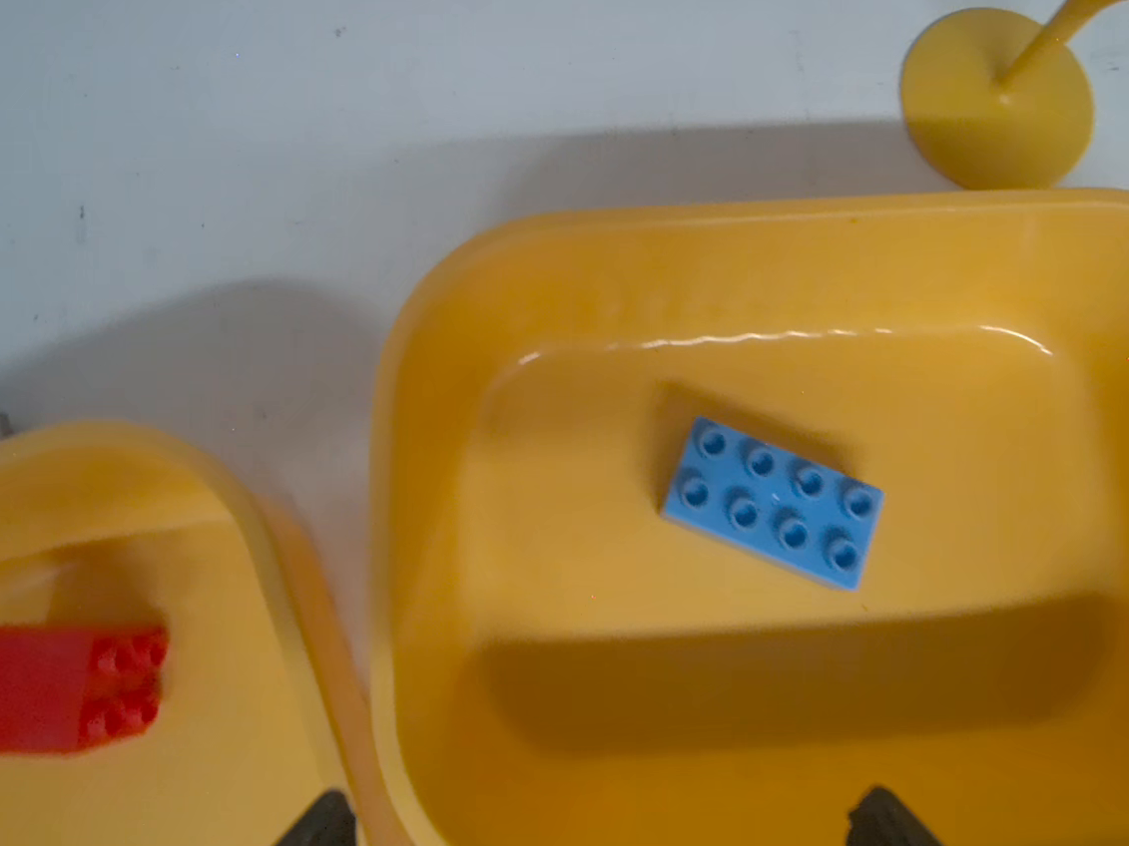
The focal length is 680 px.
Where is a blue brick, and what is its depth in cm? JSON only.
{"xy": [771, 500], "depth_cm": 21.1}
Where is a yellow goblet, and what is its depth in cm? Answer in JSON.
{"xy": [995, 96], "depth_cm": 25.8}
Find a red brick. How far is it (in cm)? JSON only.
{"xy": [52, 689], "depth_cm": 18.6}
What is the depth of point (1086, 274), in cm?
20.7
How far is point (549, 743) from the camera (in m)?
0.22
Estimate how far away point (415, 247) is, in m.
0.25
